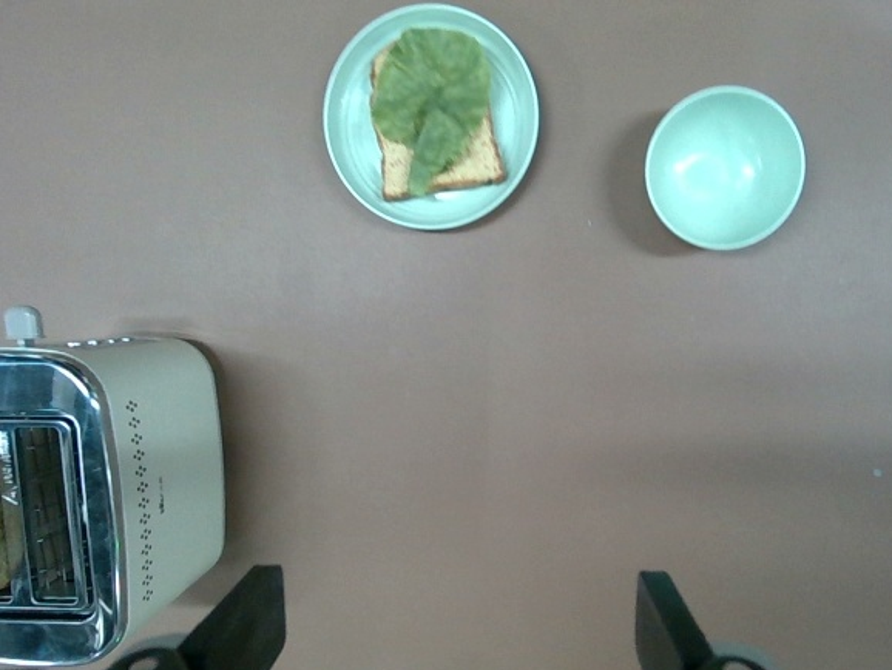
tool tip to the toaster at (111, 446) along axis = 28.3 cm
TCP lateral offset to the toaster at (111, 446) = Left 28.3 cm
